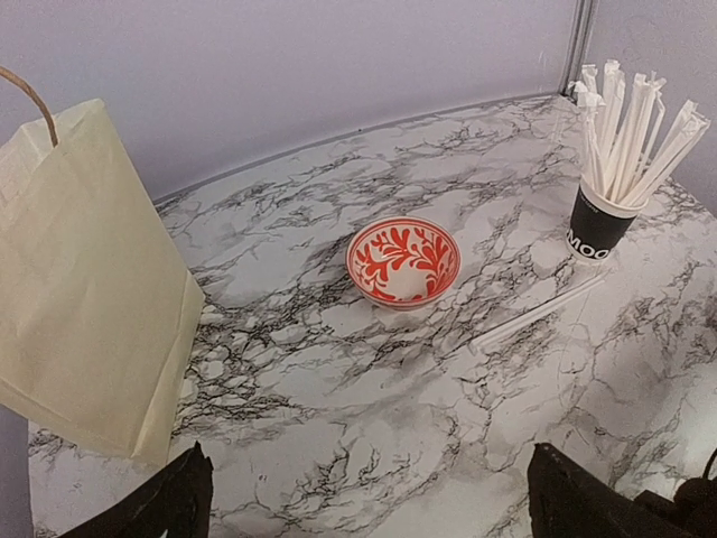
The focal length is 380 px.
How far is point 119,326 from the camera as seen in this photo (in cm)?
25.6

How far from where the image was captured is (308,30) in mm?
494

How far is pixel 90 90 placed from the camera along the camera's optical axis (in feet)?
1.331

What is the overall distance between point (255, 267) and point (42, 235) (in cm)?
29.4

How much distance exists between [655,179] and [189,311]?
53.6 centimetres

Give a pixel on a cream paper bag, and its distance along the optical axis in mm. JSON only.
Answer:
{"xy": [78, 280], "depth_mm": 209}

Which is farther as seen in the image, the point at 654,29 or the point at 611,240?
the point at 654,29

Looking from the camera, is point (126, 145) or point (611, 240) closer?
point (611, 240)

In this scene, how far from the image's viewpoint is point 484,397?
339 millimetres

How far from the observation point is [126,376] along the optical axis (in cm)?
26.2

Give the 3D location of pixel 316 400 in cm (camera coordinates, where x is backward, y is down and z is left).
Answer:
(-35.0, 11.9, 4.7)

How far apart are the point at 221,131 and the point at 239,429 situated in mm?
460

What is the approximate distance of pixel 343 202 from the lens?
521 millimetres

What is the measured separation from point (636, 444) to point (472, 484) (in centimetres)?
17.9

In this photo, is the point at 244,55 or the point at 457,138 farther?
the point at 457,138

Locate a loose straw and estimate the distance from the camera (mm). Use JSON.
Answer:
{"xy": [538, 314], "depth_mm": 388}

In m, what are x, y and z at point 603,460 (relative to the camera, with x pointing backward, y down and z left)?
(-0.284, 0.175, -0.227)

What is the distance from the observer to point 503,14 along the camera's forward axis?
1.894ft

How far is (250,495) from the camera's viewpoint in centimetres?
29.3
